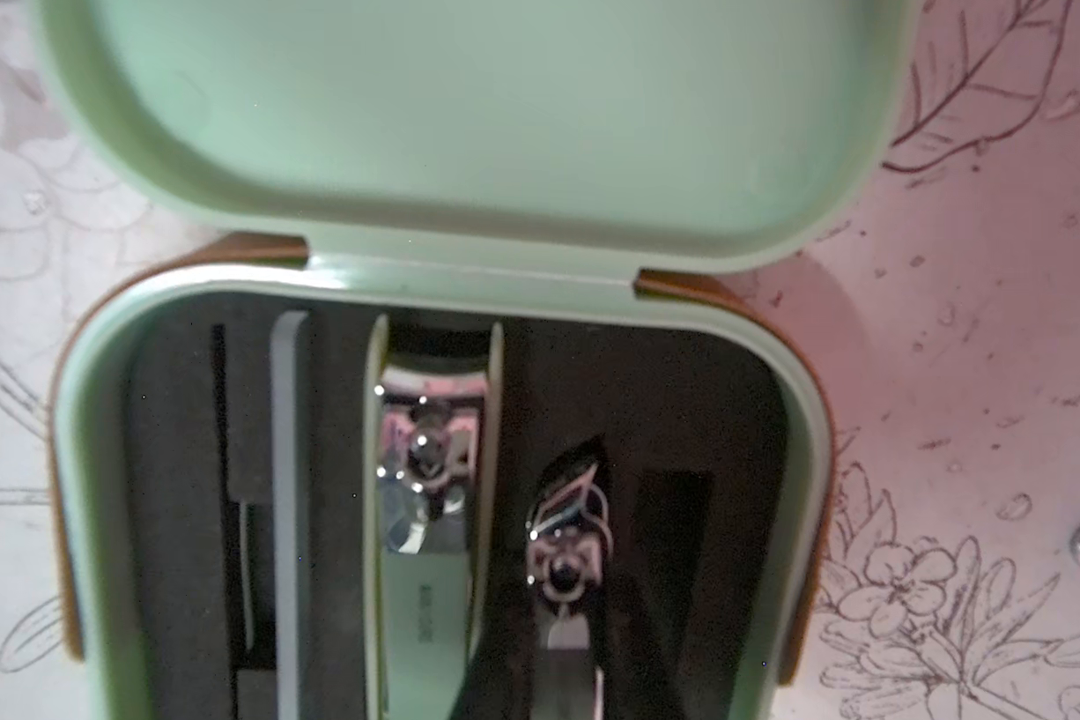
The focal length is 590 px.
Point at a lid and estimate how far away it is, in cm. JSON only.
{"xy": [516, 7], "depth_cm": 8.4}
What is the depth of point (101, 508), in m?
0.08
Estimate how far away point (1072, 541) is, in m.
0.12
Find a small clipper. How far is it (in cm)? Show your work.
Pixel: (433, 396)
Opposite edges: (370, 546), (478, 553)
Apparent span = √((478 - 370)² + (553 - 546)²) = 108 px
True span ≈ 1.5 cm
Depth = focal length × true span / apparent span = 590 × 1.5 / 108 = 8.2 cm
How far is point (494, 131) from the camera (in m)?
0.09
